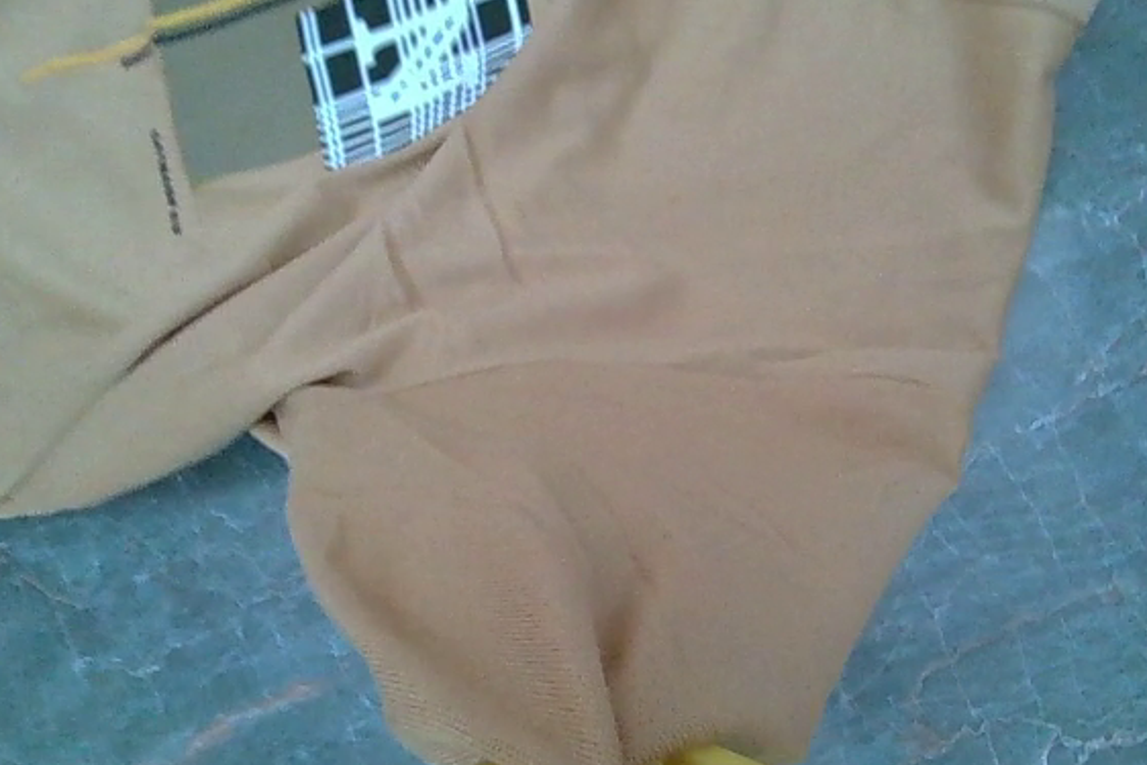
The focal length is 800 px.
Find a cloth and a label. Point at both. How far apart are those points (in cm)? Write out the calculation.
Cloth: at (611, 368), depth ~ 23.1 cm
Label: at (399, 52), depth ~ 24.5 cm
Offset in the image plane ~ 12.0 cm
Depth offset = 24.5 - 23.1 = 1.4 cm
Distance = sqrt(offset in the image plane**2 + depth offset**2) = sqrt(12.0**2 + 1.4**2) = 12.1 cm
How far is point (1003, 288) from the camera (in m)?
0.214
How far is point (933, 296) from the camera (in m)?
0.218
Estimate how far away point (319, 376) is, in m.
0.241
